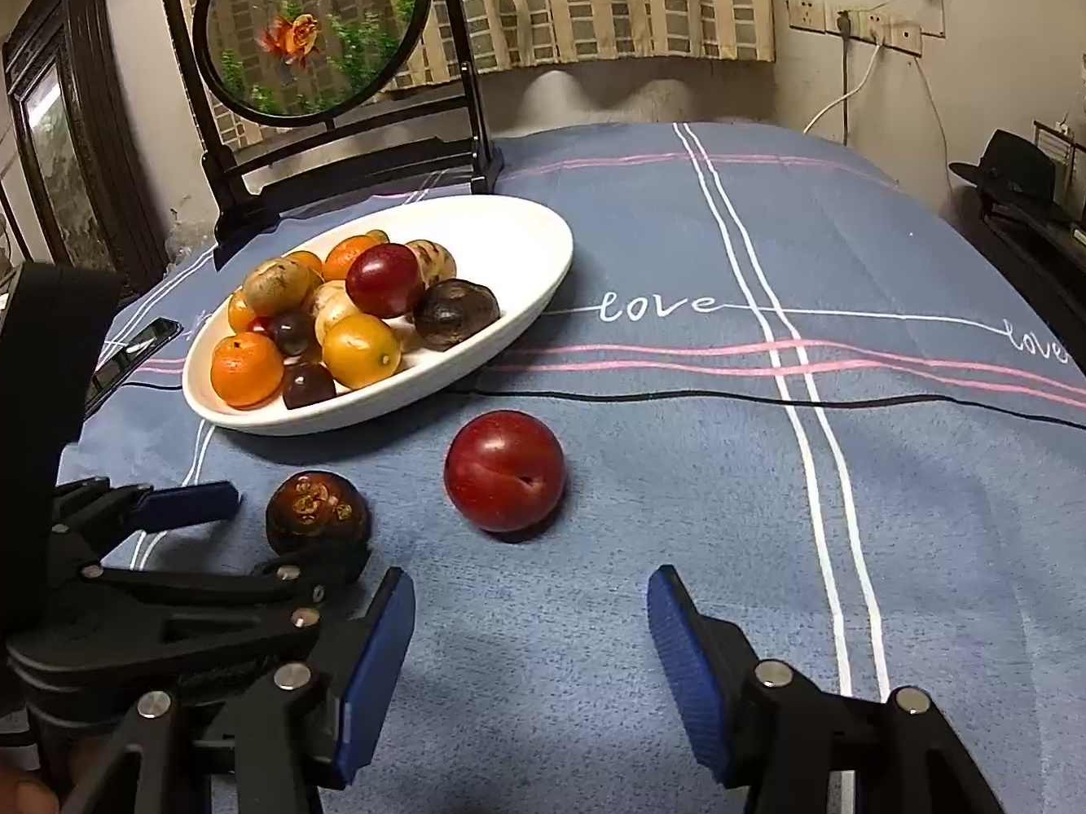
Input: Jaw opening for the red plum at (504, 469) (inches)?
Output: The estimated width of the red plum at (504, 469) is 1.7 inches.
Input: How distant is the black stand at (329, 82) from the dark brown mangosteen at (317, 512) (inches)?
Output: Going straight from the dark brown mangosteen at (317, 512) to the black stand at (329, 82) covers 20.0 inches.
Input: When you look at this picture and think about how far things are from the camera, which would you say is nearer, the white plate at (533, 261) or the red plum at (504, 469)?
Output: Between the white plate at (533, 261) and the red plum at (504, 469), the one more in the foreground is the red plum.
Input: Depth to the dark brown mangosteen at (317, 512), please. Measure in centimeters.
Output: The dark brown mangosteen at (317, 512) appears at a camera distance of 17.6 centimeters.
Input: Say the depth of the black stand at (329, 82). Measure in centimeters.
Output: The distance between the lens and the black stand at (329, 82) is 40.8 centimeters.
